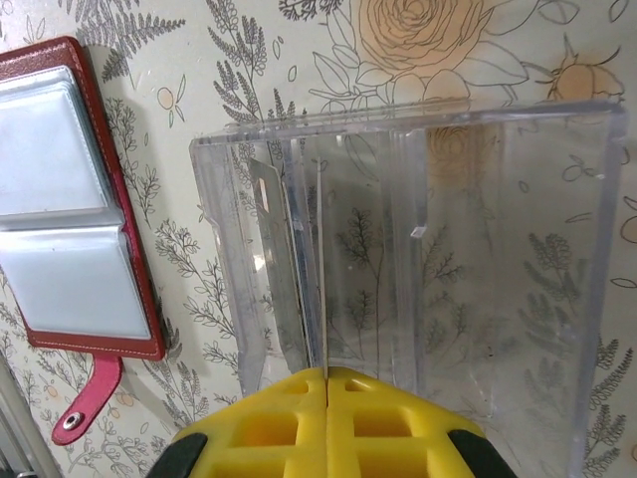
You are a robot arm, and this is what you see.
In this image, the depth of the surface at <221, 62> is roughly 14.8 centimeters.
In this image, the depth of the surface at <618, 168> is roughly 11.8 centimeters.
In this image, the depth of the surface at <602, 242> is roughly 12.6 centimeters.
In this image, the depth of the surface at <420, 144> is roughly 13.4 centimeters.
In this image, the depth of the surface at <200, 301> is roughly 19.2 centimeters.
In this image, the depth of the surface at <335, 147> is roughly 14.3 centimeters.
